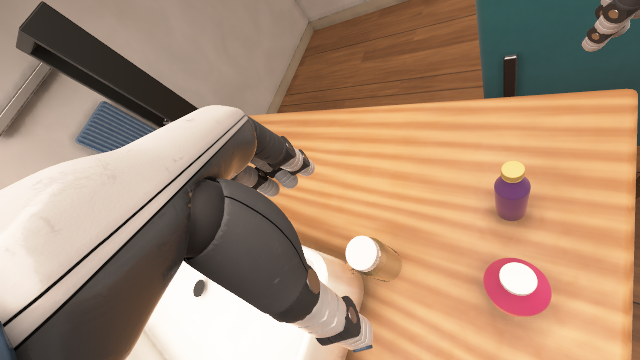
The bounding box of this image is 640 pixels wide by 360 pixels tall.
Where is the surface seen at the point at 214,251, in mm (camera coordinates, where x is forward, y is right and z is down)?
(96, -40, 27)

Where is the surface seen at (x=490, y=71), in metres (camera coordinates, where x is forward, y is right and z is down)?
(0.713, 0.475, -0.302)

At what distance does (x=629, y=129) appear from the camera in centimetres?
42.2

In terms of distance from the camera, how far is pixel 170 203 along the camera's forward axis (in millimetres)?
83

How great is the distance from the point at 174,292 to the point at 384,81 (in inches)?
75.83

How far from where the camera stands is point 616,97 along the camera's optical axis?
0.448 metres

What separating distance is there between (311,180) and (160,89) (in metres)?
0.825

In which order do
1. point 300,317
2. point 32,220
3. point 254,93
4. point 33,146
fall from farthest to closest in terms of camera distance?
point 254,93 > point 33,146 > point 300,317 > point 32,220

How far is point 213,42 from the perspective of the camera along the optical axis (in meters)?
2.105

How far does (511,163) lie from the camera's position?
34.2 cm

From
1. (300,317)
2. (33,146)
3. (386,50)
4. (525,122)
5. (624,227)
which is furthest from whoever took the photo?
(386,50)

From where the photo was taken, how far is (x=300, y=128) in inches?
35.00

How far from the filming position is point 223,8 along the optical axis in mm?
2137

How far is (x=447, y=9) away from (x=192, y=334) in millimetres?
2548

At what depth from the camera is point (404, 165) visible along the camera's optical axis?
61.5 centimetres

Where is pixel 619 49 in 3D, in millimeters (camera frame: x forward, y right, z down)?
(554, 648, -282)

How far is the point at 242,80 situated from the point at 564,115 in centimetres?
234.3

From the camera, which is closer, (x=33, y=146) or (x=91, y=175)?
(x=91, y=175)

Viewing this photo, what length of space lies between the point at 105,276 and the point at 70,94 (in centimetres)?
207.2

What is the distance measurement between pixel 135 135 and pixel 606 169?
213.6cm

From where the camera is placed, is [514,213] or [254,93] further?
[254,93]

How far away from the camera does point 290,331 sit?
571 millimetres

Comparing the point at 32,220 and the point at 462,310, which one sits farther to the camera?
the point at 462,310
